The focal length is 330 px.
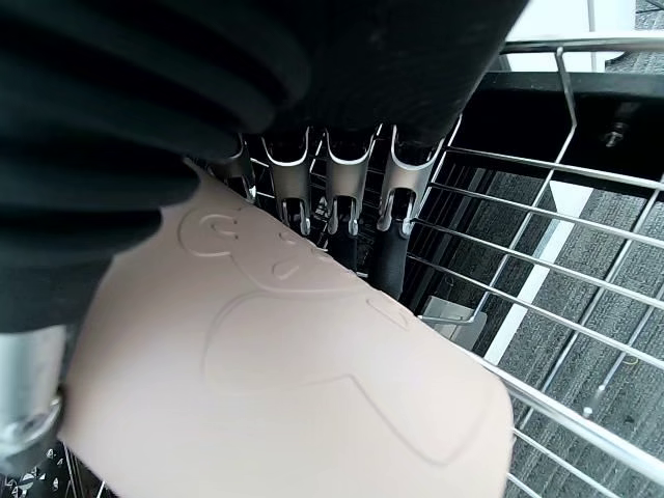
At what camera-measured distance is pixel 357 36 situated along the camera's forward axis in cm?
5.3

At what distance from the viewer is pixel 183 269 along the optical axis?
77mm

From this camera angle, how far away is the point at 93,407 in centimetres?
6.9

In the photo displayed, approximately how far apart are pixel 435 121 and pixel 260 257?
0.175 feet

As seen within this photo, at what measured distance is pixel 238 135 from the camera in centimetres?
7.0

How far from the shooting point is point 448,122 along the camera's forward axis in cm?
7.8

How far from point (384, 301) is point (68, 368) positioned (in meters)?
0.077

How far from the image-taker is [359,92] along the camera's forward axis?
0.065 meters

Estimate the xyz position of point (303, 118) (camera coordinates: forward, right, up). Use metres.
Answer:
(0.073, -0.003, 0.033)

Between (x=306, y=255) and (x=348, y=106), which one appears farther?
(x=306, y=255)

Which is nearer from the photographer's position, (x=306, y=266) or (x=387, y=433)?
(x=387, y=433)

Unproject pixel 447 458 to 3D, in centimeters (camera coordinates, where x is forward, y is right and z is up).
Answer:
(6.9, 2.7, -4.0)

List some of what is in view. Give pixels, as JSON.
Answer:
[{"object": "plate", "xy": [291, 394]}]

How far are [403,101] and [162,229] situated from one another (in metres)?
0.060

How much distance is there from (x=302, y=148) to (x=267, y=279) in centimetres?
4.8

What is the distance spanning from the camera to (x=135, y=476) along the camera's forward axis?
65 mm

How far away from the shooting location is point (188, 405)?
6.8cm

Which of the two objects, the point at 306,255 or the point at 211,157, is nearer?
the point at 211,157
